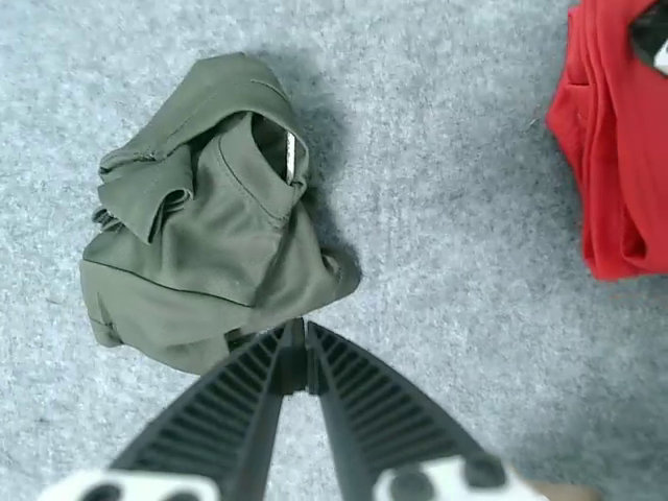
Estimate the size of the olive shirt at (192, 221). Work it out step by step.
Real span: about 13.2 cm
Edges: (151, 119), (239, 335)
Span in the image = sqrt((239 - 151)^2 + (335 - 119)^2) = 233 px
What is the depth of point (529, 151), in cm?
24.9
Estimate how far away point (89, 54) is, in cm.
30.5
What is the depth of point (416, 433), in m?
0.087
